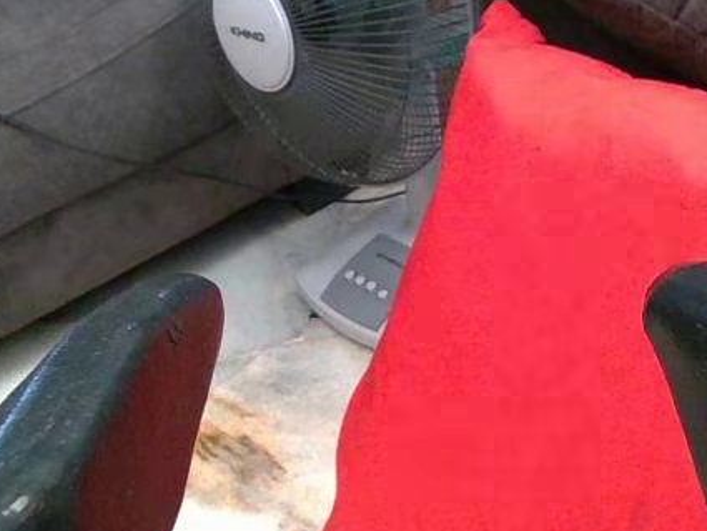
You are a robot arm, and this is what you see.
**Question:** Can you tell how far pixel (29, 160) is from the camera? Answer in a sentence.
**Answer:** Pixel (29, 160) sits about 700 mm away.

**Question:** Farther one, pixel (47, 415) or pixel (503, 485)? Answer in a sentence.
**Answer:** Pixel (503, 485) sits farther back.

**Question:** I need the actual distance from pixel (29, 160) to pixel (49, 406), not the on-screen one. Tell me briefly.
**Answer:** Somewhere around 711 mm.

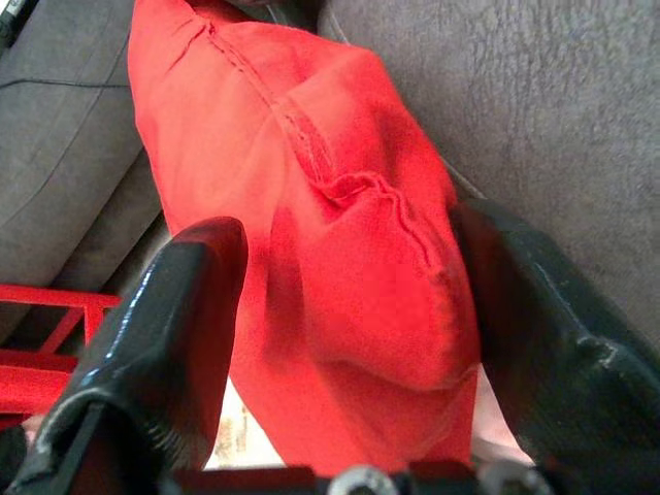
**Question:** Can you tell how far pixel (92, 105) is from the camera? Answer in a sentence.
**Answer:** Pixel (92, 105) sits about 749 mm away.

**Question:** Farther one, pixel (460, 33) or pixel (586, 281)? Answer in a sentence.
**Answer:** Pixel (460, 33) sits farther back.

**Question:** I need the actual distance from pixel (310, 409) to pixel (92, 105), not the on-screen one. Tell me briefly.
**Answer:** Somewhere around 813 mm.

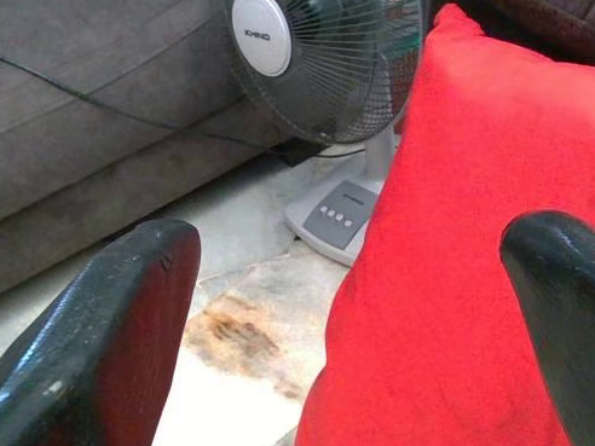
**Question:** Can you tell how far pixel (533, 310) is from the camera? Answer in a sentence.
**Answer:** Pixel (533, 310) sits about 90 mm away.

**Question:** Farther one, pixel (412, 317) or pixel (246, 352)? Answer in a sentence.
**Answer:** Pixel (246, 352) sits farther back.

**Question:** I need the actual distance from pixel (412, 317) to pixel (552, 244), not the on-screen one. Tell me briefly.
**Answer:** Somewhere around 258 mm.

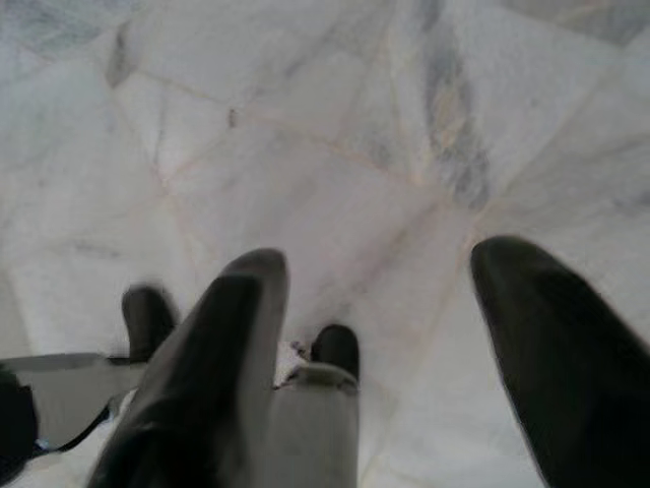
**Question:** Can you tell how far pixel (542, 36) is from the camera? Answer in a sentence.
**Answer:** Pixel (542, 36) sits about 655 mm away.

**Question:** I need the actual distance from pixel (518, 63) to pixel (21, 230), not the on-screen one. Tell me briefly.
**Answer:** Somewhere around 891 mm.

